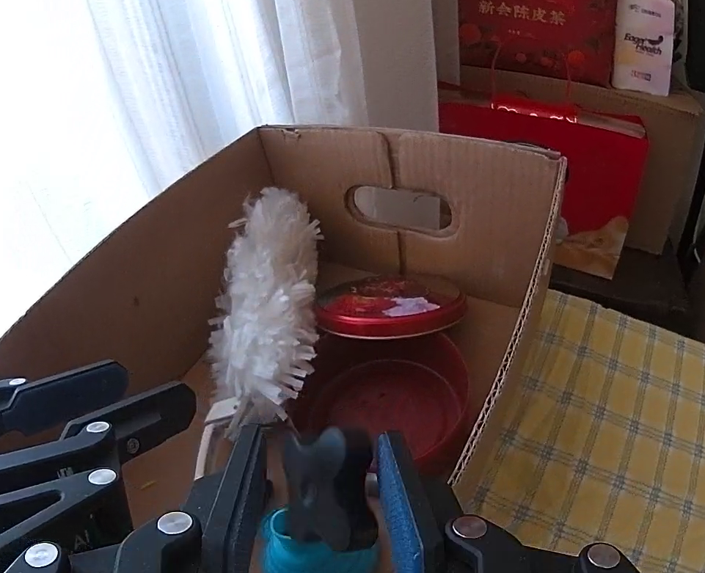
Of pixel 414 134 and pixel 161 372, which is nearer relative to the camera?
pixel 414 134

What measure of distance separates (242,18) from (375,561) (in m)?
0.40

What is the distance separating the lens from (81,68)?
0.27 metres

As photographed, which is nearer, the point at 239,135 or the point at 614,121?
the point at 239,135

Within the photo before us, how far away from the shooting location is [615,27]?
49.5cm

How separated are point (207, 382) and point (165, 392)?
21.0cm

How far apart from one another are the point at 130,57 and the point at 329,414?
0.989ft

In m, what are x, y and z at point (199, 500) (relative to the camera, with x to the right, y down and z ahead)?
(-0.031, 0.044, 0.081)

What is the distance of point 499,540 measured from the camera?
0.227ft

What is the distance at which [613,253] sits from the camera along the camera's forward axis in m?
0.59

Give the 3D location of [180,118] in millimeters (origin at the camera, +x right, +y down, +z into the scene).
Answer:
(-129, -132, 313)

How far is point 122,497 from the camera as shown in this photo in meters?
0.09

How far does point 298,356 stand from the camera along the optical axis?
26.5cm

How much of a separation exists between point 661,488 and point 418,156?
11.30 inches

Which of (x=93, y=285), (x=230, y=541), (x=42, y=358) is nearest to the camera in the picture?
(x=230, y=541)

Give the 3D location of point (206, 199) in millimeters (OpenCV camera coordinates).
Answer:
(-114, -69, 338)

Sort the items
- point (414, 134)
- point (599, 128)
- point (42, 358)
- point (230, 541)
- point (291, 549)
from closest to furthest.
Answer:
point (230, 541) < point (291, 549) < point (42, 358) < point (414, 134) < point (599, 128)

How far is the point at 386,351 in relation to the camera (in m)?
0.33

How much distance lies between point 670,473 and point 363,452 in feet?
0.87

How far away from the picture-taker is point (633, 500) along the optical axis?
0.23 m

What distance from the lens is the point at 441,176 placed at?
1.030 feet

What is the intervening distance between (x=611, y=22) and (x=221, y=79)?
20.59 inches
